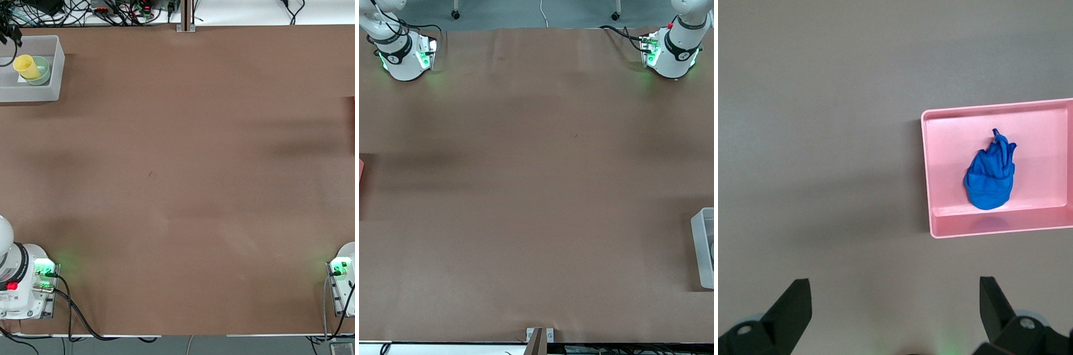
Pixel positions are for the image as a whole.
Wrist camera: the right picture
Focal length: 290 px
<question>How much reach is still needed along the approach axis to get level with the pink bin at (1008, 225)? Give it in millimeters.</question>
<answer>Approximately 394 millimeters</answer>
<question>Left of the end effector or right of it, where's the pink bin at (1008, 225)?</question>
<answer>Right</answer>
